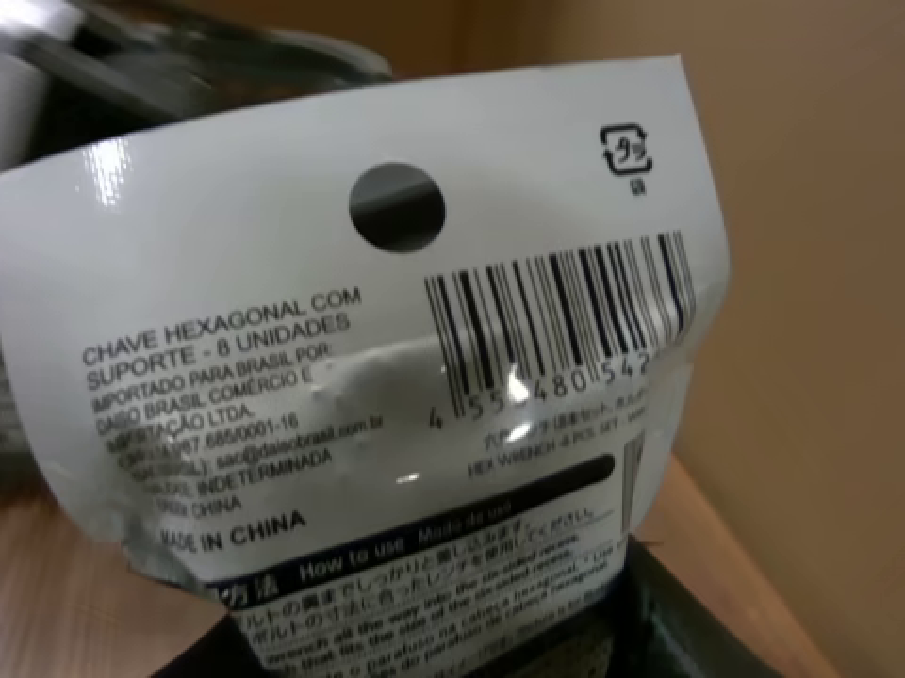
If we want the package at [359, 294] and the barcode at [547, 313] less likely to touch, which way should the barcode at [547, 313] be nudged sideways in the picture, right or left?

right

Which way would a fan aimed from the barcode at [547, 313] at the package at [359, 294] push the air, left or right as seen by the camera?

left

